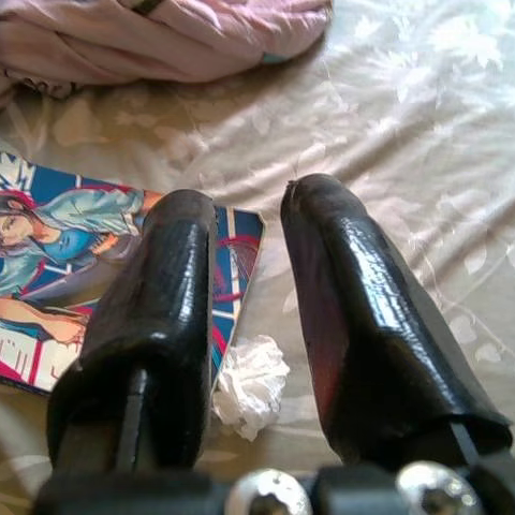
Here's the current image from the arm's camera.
Query: Guess how far the tissue wad at [247, 387] is from the lens. A rough figure will do. Say it as you would aloud.
Result: Twenty-five centimetres
Query: Please work out how wide the tissue wad at [247, 387] is. A rough figure will do. Say it as you would aloud.
Result: Four centimetres
